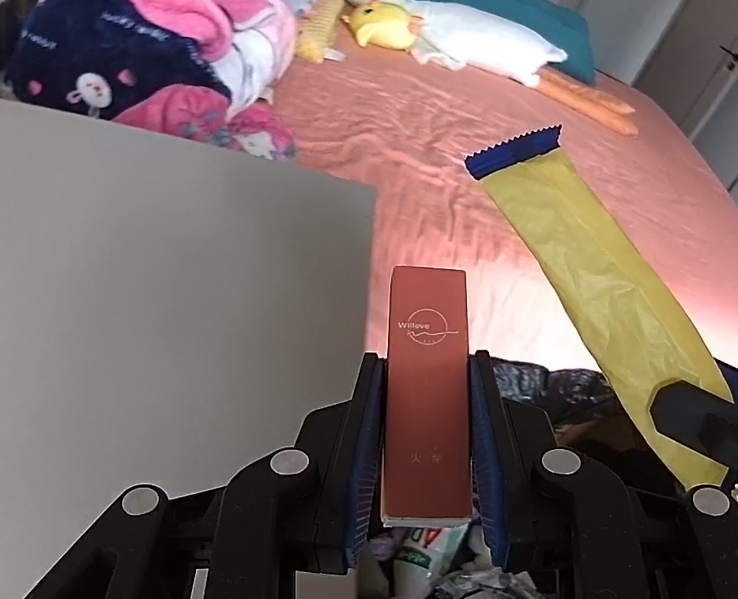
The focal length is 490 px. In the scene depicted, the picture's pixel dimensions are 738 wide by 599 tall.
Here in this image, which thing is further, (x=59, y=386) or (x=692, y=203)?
(x=692, y=203)

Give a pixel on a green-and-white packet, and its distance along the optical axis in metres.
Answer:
(427,563), 0.451 metres

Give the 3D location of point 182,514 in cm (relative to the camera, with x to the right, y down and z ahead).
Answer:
(-3.3, 3.7, 7.5)

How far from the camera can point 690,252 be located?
1066 mm

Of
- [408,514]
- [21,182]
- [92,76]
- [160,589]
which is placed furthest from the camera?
[92,76]

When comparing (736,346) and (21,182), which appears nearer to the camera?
(21,182)

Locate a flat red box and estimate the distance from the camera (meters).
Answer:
[427, 382], 0.112 meters

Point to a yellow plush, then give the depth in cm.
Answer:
[383, 23], 122.2 cm

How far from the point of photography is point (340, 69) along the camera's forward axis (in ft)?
3.634

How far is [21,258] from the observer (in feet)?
0.816

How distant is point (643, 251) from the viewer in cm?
100.5

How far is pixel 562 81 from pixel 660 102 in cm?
159.1

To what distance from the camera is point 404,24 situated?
123.3 centimetres

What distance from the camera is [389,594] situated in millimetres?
442

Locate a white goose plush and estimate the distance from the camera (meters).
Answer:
[482,40], 1.323 meters

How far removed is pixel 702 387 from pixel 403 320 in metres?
0.099

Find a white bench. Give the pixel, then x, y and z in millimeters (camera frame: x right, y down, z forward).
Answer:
(110, 273), at (-158, -13, 267)

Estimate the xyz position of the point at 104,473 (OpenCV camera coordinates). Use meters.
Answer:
(-0.128, 0.084, 0.199)

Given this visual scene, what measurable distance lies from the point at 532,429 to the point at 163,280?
0.812ft

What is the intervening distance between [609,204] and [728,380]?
109.3cm

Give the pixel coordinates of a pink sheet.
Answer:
(506, 129)

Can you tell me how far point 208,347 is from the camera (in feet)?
0.853

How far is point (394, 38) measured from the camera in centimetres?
124.6
